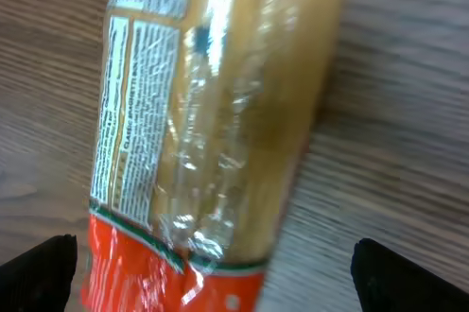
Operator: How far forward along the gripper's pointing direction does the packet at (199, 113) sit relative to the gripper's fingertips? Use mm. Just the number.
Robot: 23
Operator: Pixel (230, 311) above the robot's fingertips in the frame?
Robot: no
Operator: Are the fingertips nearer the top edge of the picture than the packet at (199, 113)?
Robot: no
